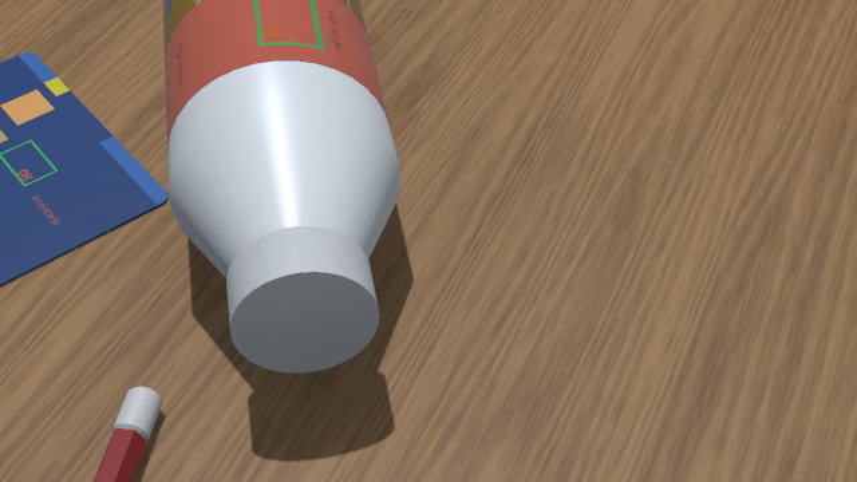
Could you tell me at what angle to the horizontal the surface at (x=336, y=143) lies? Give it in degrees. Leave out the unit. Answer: 41
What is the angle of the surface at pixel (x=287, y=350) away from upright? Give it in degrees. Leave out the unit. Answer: 0
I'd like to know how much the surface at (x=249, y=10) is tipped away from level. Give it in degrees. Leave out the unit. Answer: 5
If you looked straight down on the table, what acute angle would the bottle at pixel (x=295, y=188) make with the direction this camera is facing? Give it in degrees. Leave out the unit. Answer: 8
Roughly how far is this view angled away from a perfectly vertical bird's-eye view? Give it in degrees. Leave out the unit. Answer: 45
